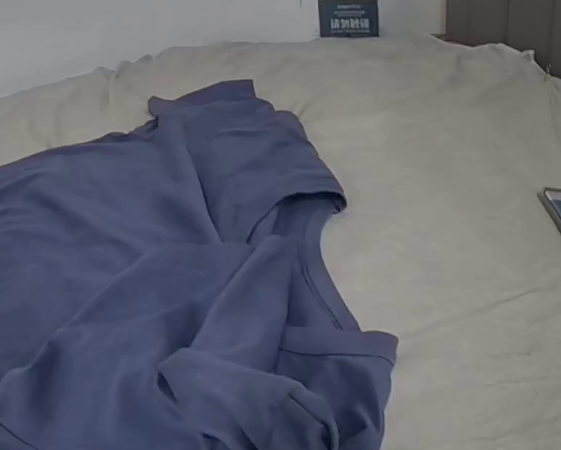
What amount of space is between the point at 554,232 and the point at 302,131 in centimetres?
26.7

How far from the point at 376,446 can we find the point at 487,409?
2.89 inches

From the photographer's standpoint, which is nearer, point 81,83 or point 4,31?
point 81,83

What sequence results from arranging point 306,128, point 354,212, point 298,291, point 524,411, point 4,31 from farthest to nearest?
point 4,31
point 306,128
point 354,212
point 298,291
point 524,411

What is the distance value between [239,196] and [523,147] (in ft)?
1.103

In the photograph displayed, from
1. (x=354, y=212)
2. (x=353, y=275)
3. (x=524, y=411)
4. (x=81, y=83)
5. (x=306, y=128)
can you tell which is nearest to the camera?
(x=524, y=411)

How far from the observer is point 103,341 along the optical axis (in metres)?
0.207

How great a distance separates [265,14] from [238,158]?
893mm

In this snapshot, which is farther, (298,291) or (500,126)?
(500,126)

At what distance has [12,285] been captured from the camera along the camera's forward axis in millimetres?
278

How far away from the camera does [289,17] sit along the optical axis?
3.669ft

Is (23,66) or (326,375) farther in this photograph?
(23,66)

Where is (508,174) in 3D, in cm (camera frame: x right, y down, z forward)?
(23.3, -6.0, 39.2)

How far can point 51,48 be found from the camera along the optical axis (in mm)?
1039

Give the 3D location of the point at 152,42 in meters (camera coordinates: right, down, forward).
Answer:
(-0.347, -0.537, 1.095)

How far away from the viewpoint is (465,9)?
0.939 m

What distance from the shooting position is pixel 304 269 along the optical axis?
0.275m

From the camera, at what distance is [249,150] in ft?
1.330

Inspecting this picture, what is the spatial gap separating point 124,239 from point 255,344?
0.164 metres

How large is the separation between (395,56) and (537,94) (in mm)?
313

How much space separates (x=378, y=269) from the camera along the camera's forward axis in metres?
0.289

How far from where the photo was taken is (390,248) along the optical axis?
1.007 ft

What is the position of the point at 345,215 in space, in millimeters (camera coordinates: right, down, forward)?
(53, -8, 342)
